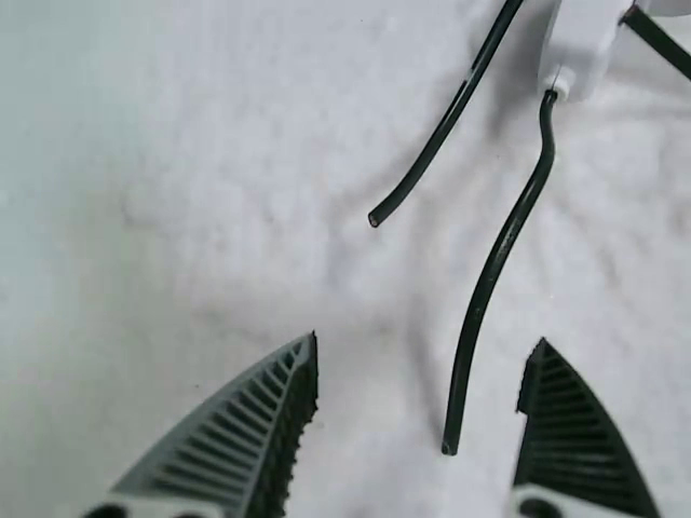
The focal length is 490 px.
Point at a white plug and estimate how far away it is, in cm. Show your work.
Pixel: (584, 26)
Edges: (545, 36), (610, 54)
Apparent span = √((610 − 545)² + (54 − 36)²) = 67 px
Physical span ≈ 1.8 cm
Depth = focal length × physical span ÷ apparent span = 490 × 1.8 ÷ 67 = 13.2 cm
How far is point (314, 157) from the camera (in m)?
0.164
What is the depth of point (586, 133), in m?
0.150
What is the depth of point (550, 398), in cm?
10.8
